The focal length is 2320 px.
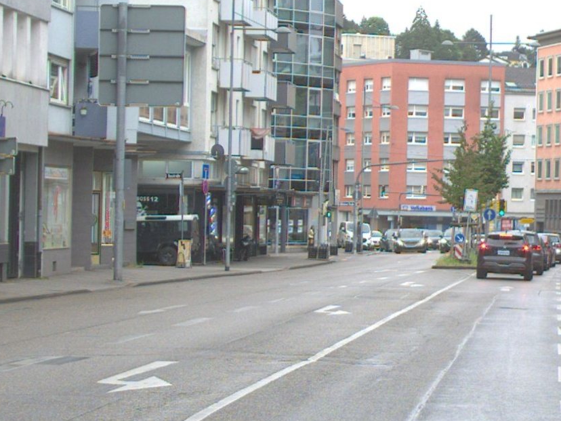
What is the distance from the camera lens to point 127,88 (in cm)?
6738

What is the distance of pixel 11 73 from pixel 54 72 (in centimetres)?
467

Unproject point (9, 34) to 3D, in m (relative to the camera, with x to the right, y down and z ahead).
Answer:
(-6.83, -4.40, 58.83)

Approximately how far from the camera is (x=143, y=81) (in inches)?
2644

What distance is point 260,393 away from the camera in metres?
21.6

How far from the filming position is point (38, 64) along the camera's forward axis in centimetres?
6202

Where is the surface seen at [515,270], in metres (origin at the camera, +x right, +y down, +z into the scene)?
(7.79, 1.98, 76.54)

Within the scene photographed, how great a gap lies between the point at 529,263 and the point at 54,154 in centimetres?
1880

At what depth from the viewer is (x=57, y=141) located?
63.4 metres

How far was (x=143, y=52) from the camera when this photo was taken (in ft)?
220

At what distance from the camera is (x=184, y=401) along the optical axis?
20.4 meters

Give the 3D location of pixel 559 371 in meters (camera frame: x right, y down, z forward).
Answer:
(3.30, 1.89, 27.40)

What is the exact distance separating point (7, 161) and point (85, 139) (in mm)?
14282

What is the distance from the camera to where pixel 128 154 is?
75.5m

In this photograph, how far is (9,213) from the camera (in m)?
59.0

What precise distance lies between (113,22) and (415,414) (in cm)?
4987
